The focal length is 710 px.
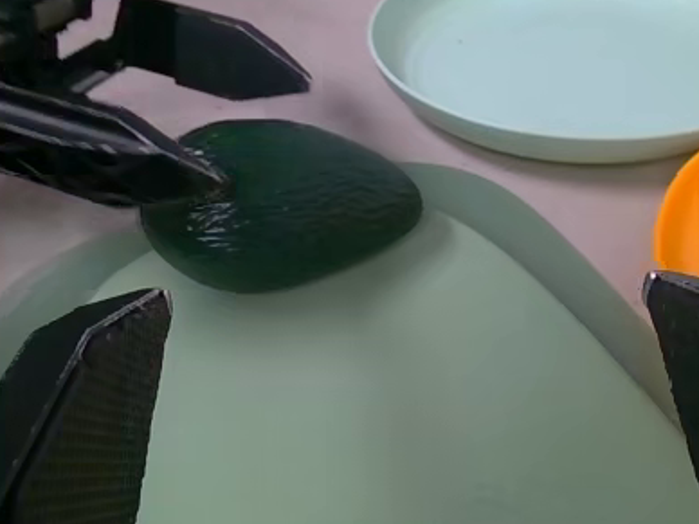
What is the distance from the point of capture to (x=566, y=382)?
0.670 ft

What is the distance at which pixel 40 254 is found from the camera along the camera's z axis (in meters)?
0.26

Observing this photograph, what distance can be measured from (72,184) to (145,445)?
0.13m

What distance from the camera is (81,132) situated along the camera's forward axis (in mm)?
184

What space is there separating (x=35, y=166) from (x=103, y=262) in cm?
6.2

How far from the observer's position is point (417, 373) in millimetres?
213

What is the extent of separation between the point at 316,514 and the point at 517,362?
0.241ft

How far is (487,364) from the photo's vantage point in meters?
0.21

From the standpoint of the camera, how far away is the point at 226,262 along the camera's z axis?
0.697 ft

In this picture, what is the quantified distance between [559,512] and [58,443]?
0.14m

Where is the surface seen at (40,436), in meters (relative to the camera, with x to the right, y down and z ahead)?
(-0.027, 0.015, 0.062)

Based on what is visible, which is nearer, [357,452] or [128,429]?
[128,429]

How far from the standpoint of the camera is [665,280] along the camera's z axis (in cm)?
9.8

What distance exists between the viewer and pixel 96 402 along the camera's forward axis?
0.241ft

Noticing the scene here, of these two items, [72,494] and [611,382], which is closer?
[72,494]

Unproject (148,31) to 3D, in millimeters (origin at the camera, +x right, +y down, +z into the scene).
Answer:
(-72, -82, 252)

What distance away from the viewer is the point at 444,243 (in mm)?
248

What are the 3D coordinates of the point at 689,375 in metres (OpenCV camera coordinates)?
(0.044, 0.015, 0.092)

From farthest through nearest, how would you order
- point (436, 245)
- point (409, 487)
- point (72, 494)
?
point (436, 245), point (409, 487), point (72, 494)

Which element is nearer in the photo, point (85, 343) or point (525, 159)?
point (85, 343)

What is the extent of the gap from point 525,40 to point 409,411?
0.22 metres

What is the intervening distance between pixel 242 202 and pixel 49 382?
0.485ft

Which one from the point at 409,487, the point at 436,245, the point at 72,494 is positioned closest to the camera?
the point at 72,494
